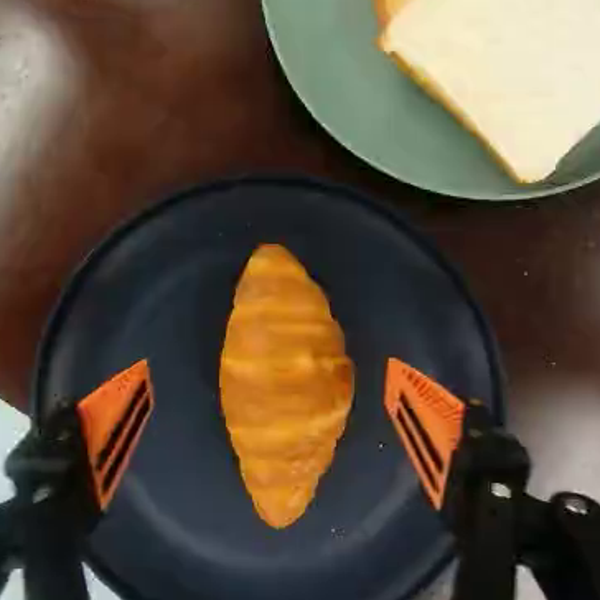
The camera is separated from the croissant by 7 inches.
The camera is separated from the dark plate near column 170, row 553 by 9 inches.
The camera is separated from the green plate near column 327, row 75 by 9 inches.
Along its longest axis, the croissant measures 6 inches.
